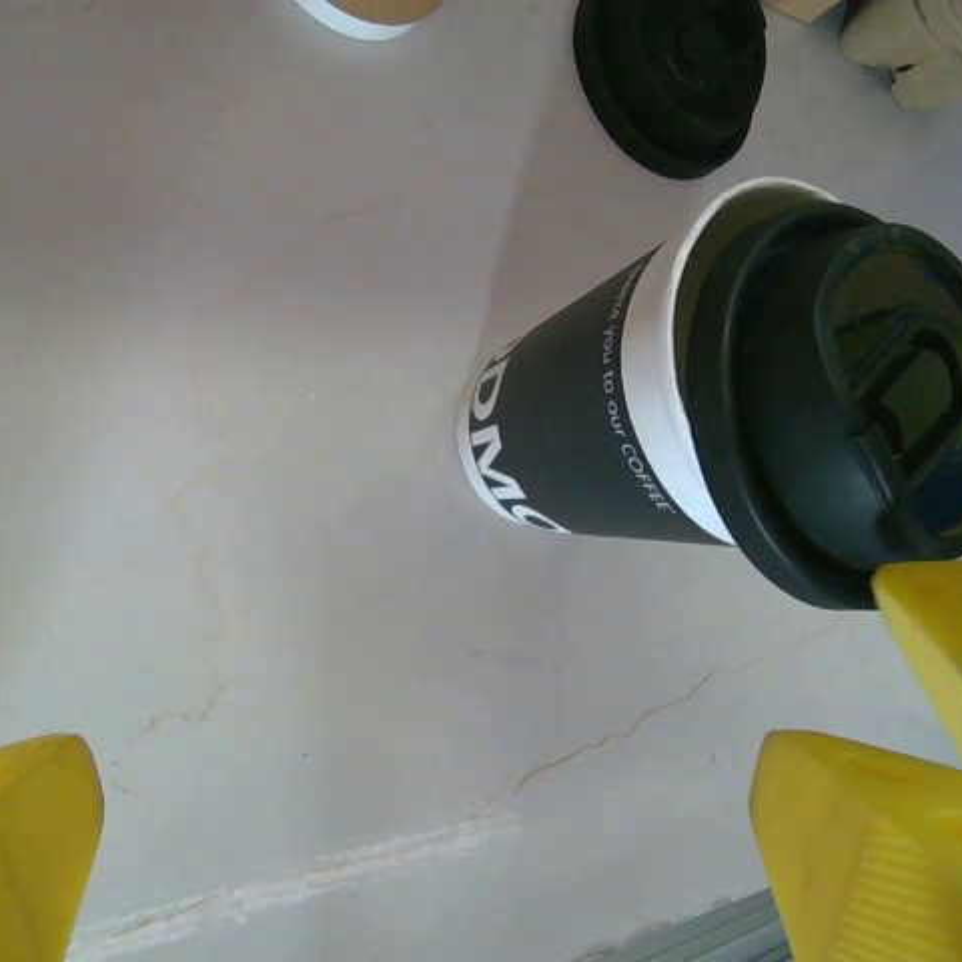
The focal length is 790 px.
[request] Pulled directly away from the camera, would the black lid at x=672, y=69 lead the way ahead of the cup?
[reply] yes
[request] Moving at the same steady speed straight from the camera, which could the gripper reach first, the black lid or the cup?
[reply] the cup
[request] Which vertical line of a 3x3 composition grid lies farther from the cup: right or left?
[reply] left
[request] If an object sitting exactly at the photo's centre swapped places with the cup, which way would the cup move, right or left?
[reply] left
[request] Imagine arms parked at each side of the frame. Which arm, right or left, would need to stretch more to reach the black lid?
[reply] left
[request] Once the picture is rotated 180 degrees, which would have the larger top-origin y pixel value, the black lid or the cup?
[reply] the black lid
